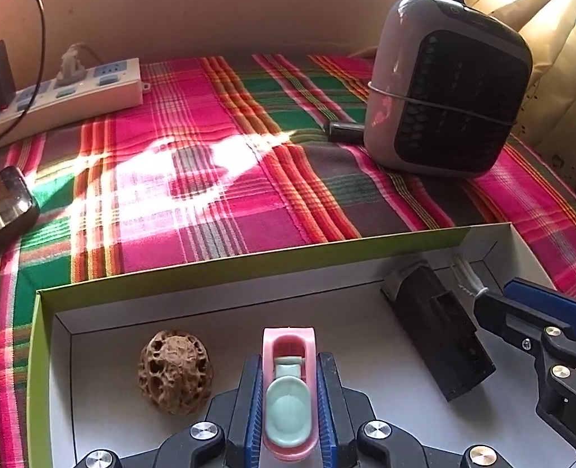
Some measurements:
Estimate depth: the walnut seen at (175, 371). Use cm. 10.1 centimetres.
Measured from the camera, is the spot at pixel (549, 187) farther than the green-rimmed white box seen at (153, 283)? Yes.
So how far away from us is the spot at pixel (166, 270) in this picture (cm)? 12.0 centimetres.
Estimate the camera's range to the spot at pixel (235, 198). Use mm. 204 millimetres.
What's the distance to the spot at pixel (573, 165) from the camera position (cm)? 62.3 centimetres.
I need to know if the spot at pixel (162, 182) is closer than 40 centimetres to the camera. Yes.
